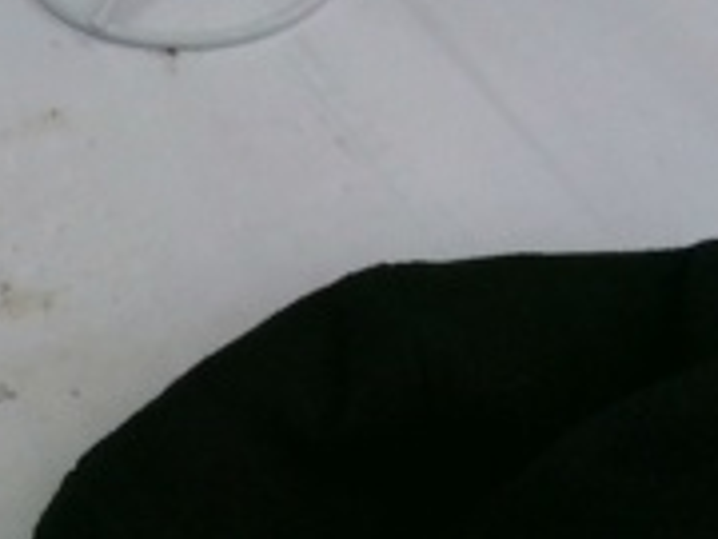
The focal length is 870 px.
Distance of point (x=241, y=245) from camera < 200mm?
No.

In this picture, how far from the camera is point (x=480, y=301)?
Depth: 207mm.

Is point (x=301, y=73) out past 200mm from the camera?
Yes.

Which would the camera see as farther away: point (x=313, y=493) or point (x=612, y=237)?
Point (x=612, y=237), it's more distant.

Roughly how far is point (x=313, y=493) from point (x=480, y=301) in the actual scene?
About 61mm.

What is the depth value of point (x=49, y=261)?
The depth is 250mm.

